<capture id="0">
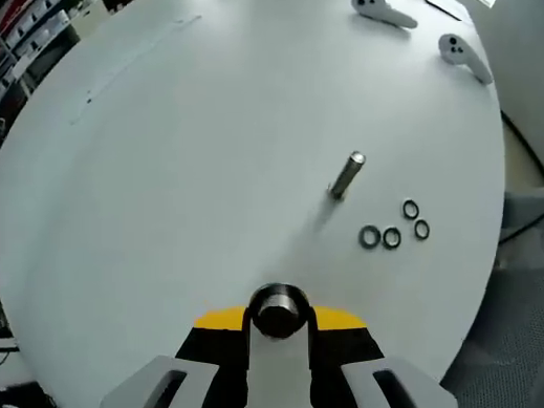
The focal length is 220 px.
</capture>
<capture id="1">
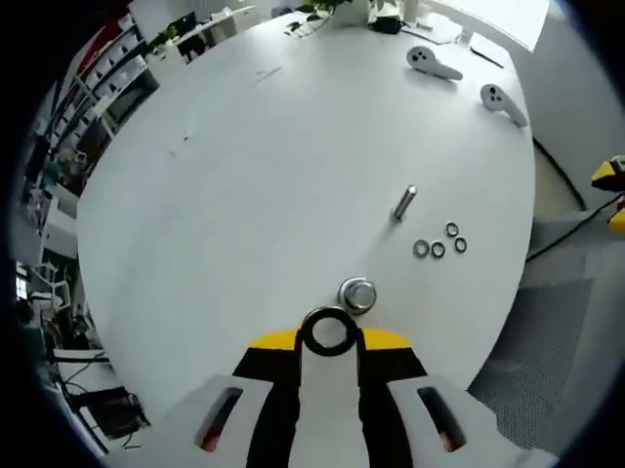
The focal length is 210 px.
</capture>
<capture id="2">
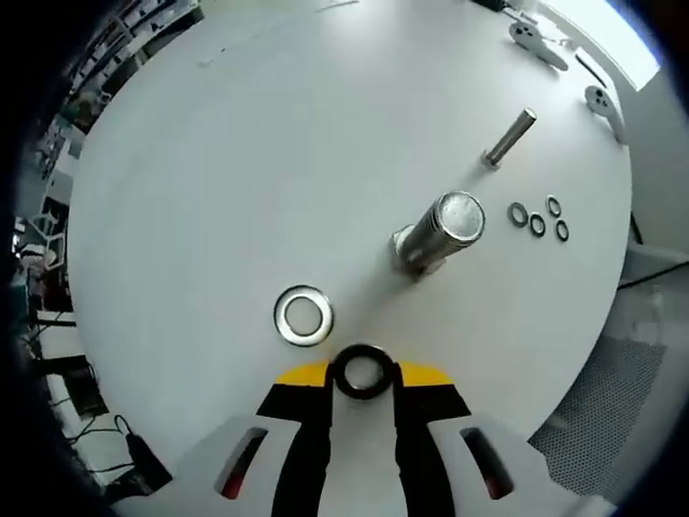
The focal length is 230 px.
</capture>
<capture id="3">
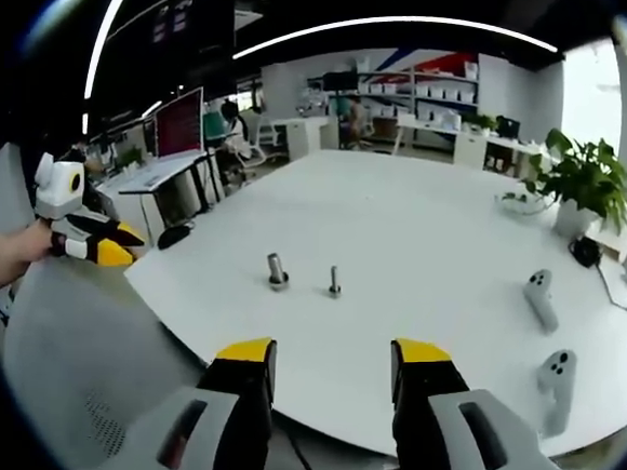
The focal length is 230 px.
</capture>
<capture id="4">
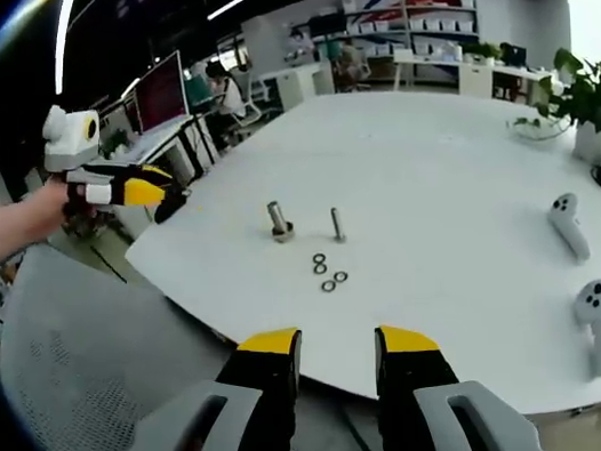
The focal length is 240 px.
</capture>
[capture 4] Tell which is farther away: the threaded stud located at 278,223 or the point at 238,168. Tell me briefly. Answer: Farther: the point at 238,168
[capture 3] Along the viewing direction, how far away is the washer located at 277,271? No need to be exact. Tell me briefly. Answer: About 376 mm from the camera.
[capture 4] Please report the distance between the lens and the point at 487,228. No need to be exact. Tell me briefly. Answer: 291 mm from the camera.
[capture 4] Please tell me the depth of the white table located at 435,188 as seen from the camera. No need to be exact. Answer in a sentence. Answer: It's 393 mm away.
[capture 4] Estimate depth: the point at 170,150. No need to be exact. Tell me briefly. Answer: Roughly 2017 mm from the viewpoint.
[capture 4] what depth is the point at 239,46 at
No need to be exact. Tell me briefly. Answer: Looks like 5213 mm.
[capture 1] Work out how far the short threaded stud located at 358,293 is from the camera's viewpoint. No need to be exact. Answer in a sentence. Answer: The depth is 191 mm.
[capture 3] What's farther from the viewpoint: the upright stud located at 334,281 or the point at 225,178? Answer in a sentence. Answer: I'd go with the point at 225,178.
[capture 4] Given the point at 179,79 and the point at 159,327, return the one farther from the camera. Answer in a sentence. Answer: The point at 179,79 is the more distant one.
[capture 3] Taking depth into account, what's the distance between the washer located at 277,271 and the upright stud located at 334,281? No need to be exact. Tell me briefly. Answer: Straight line: 96 mm.
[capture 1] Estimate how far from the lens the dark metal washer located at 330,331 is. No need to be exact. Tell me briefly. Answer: Somewhere near 196 mm.
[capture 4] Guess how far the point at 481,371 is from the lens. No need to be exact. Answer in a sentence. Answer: Its depth is about 163 mm.
